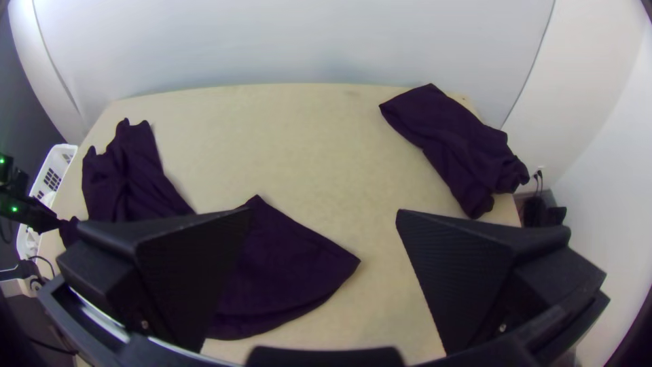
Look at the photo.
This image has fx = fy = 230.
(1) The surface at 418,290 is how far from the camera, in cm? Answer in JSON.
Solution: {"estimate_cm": 26.0}
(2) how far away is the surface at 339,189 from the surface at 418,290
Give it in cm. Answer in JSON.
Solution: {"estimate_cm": 19.5}
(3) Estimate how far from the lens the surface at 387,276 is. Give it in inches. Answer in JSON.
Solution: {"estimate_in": 10.9}
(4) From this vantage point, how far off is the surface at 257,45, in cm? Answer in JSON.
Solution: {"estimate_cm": 51.3}
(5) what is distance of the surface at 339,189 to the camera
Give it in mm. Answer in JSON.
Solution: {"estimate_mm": 365}
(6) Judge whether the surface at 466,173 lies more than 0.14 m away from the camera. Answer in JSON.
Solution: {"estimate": true}
